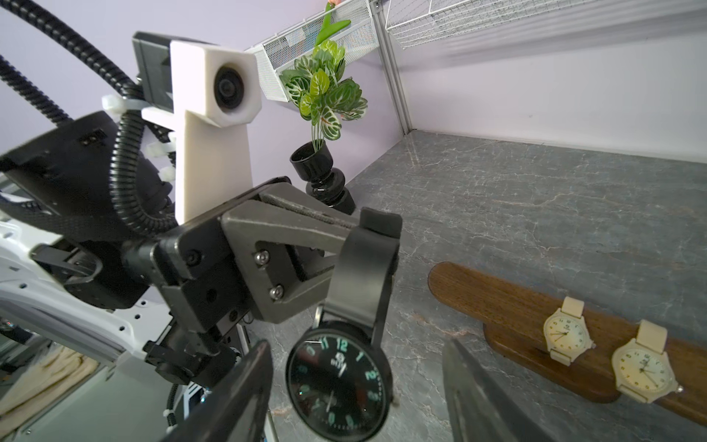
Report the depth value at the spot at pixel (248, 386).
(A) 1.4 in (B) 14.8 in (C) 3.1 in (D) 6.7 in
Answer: C
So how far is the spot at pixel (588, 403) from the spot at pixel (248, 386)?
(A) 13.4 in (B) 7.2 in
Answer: A
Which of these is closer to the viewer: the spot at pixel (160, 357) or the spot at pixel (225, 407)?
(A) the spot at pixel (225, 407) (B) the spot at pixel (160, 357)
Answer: A
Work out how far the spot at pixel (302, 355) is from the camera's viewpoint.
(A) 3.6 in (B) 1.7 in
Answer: A
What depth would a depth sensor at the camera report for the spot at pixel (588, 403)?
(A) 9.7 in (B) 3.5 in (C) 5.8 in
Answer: A
